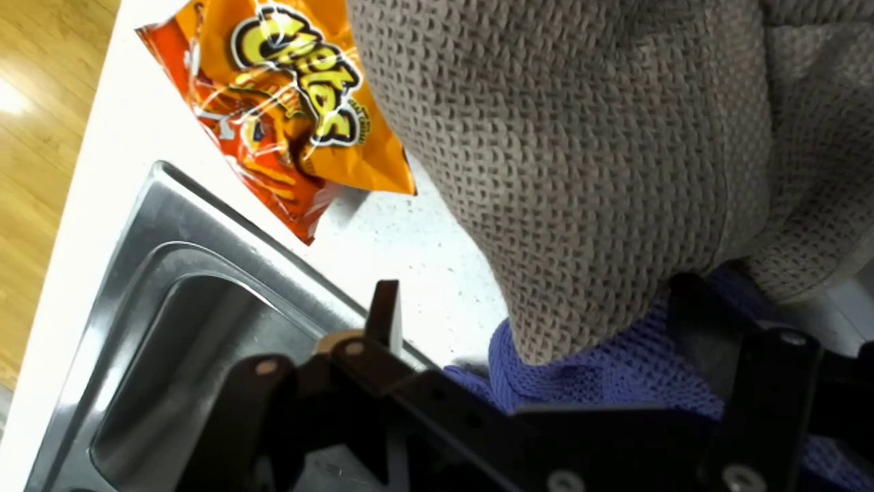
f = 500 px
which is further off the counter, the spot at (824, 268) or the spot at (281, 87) The spot at (281, 87).
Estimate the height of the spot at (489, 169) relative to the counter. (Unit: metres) 0.079m.
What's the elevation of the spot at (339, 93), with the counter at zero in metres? 0.047m.
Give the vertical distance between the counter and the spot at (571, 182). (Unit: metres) 0.078m.
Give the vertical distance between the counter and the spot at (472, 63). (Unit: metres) 0.071m.
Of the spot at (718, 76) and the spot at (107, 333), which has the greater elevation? The spot at (718, 76).
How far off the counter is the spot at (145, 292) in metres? 0.000m.
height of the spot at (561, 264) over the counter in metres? 0.082m.
